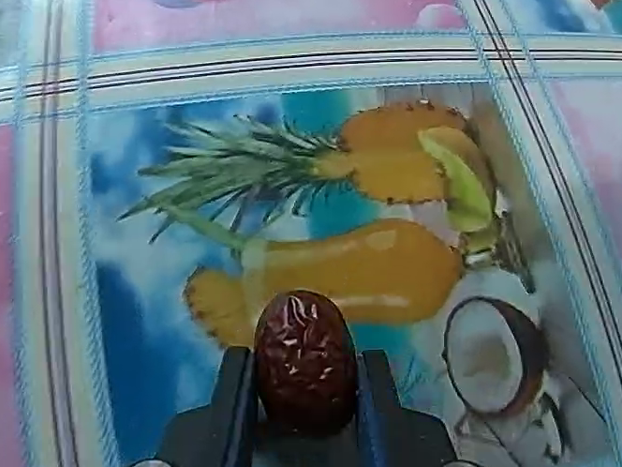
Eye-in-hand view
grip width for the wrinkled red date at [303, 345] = 2 centimetres.
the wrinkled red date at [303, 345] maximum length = 3 centimetres.
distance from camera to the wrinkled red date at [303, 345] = 11 centimetres.
